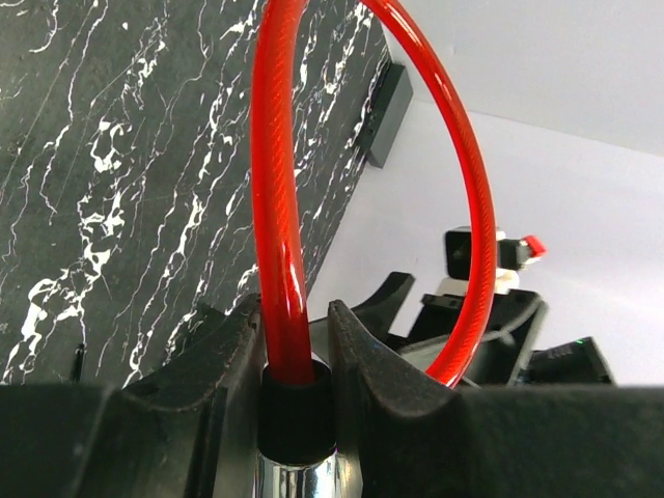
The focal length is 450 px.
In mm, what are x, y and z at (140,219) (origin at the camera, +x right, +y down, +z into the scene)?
(-174, -27, 396)

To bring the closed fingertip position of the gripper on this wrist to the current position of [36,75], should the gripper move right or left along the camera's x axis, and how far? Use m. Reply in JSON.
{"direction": "left", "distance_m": 0.177}

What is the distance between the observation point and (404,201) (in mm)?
857

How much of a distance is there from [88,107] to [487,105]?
2.286ft

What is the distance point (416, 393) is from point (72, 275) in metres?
0.357

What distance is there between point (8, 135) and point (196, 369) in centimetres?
27.8

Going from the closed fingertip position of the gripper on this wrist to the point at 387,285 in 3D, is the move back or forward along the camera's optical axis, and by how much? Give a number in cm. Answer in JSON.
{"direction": "forward", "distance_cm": 22.2}

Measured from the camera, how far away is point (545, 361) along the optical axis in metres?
0.351

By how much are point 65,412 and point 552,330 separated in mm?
813

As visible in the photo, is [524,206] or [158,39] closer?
[158,39]

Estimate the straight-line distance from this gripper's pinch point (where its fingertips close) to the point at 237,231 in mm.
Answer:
412

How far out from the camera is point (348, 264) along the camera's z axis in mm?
862

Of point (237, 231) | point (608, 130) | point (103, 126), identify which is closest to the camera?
point (103, 126)

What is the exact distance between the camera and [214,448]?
0.202 ft

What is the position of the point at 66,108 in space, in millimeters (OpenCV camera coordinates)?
(-185, -98, 300)

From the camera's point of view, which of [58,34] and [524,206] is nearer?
[58,34]

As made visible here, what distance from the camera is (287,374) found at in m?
0.118

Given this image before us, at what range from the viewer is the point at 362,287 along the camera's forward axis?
844mm

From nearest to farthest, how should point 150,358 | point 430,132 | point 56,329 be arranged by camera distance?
point 56,329 < point 150,358 < point 430,132

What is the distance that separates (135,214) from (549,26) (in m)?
0.556

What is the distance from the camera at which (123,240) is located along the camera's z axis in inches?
15.27

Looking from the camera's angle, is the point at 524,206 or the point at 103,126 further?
the point at 524,206

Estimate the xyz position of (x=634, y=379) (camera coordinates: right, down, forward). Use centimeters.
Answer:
(45.6, 19.7, 70.0)

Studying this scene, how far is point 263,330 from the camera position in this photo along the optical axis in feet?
0.413

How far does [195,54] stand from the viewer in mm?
388

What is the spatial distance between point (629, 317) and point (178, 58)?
0.736m

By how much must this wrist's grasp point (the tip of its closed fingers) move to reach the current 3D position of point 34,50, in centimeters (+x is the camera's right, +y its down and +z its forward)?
(-17.5, -14.4, 12.0)
